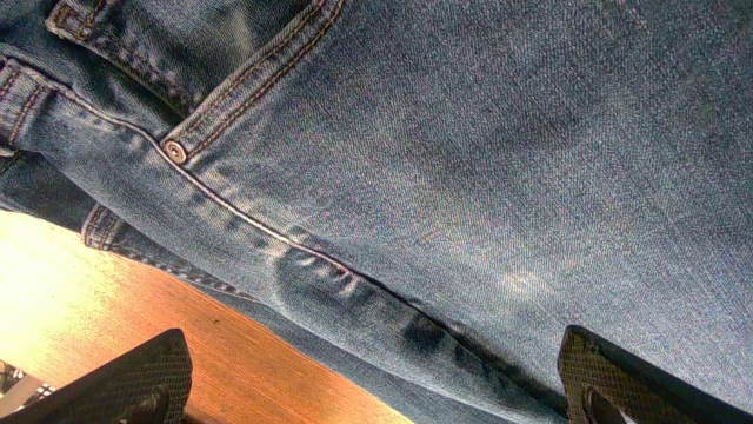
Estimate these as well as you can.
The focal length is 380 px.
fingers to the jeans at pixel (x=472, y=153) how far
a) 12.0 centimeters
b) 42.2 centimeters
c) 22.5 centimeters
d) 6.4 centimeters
d
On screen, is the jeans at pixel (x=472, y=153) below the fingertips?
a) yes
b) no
b
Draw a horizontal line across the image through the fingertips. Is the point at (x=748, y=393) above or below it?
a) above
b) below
b
